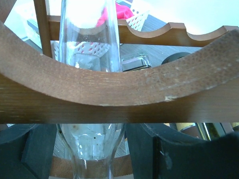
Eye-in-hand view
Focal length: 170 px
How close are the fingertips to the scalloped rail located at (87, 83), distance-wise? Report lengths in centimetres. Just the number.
9.3

